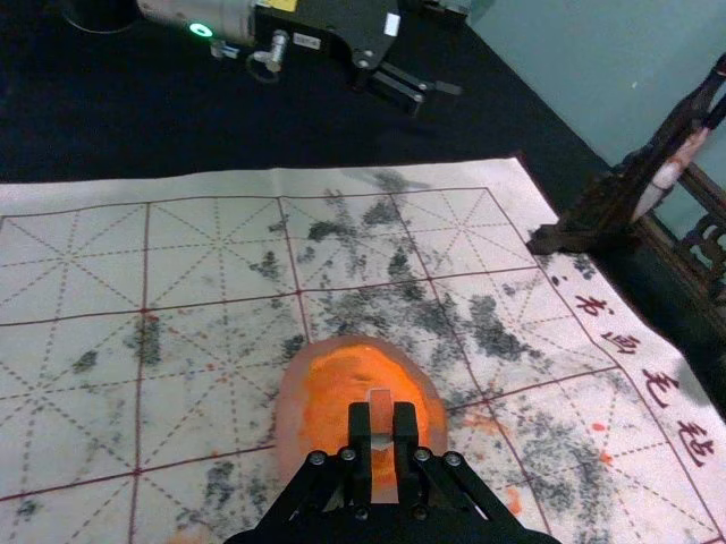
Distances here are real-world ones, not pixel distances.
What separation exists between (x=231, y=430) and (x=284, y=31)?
25.5cm

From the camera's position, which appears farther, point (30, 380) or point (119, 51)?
point (119, 51)

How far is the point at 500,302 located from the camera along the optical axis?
1.084 ft

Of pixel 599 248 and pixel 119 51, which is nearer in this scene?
pixel 599 248

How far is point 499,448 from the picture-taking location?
0.252 m

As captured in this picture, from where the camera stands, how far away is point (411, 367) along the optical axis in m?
0.264

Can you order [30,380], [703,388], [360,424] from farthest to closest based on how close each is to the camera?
1. [703,388]
2. [30,380]
3. [360,424]

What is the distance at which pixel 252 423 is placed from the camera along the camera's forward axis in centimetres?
24.5

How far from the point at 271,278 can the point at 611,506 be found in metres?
0.244

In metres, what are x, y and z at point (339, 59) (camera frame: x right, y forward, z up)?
(-0.014, 0.309, 0.148)

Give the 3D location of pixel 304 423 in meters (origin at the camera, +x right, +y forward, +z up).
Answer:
(-0.029, 0.234, -0.079)

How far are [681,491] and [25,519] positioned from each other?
337 mm

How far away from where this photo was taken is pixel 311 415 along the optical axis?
9.35 inches

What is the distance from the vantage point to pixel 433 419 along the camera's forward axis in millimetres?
243

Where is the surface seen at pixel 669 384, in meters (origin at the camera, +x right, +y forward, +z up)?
(0.203, 0.290, -0.074)

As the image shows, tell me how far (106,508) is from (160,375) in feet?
0.228

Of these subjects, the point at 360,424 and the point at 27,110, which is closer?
the point at 360,424

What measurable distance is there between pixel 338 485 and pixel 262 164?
1.051 ft

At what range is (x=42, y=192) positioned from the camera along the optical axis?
0.335 meters

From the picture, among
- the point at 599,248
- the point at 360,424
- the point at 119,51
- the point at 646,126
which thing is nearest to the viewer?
the point at 360,424

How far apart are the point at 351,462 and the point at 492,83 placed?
22.24 inches

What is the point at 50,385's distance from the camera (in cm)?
24.2

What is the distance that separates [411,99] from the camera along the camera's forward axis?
0.958 ft
